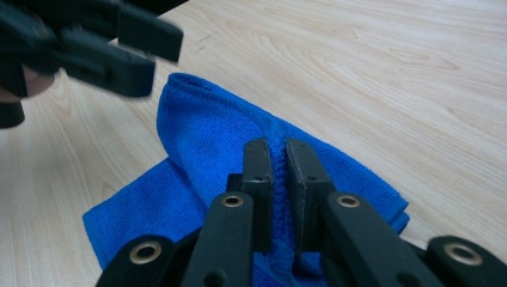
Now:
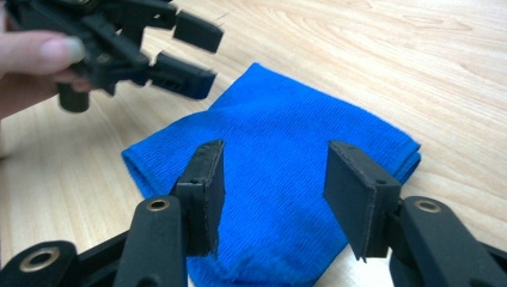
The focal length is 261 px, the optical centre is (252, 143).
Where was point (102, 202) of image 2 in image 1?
[55, 255]
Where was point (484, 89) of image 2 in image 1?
[472, 138]
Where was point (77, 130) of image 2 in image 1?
[39, 163]
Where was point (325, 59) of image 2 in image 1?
[307, 93]
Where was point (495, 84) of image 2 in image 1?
[483, 133]
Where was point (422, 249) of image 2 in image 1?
on the gripper
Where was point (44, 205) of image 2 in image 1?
out of view
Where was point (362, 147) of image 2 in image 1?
hidden
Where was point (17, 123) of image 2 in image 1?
out of view
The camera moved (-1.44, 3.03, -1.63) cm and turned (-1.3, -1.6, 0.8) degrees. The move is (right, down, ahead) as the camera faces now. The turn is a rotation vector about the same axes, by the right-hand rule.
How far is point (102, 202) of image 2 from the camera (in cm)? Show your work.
In image 1: (55, 255)
Lens distortion: small
Without the rotation = (55, 255) rotated by (1.3, 1.6, -0.8) degrees = (69, 248)
Shift in y = 248 − 202 = 46 px
Pixels from centre = 248 − 143 = 105 px
Depth = (focal length × move down − pixels from centre × move ahead) / shift = (261 × 3.03 − 105 × (-1.63)) / 46 = (790.83 − (-171.15)) / 46 = 961.98 / 46 = 20.9 cm
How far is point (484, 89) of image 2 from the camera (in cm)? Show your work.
In image 1: (472, 138)
Lens distortion: small
Without the rotation = (472, 138) rotated by (1.3, 1.6, -0.8) degrees = (485, 129)
Shift in y = 129 − 89 = 40 px
Pixels from centre = 129 − 143 = -14 px
Depth = (focal length × move down − pixels from centre × move ahead) / shift = (261 × 3.03 − (-14) × (-1.63)) / 40 = (790.83 − 22.82) / 40 = 768.01 / 40 = 19.2 cm
